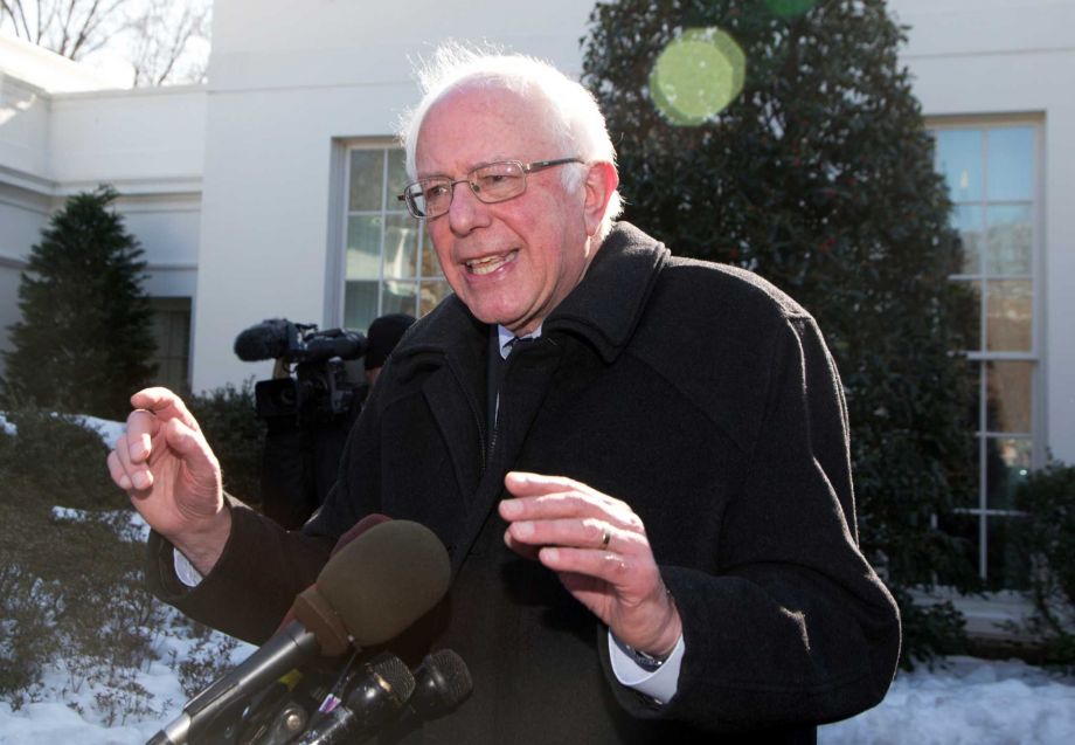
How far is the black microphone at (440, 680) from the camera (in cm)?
156.9
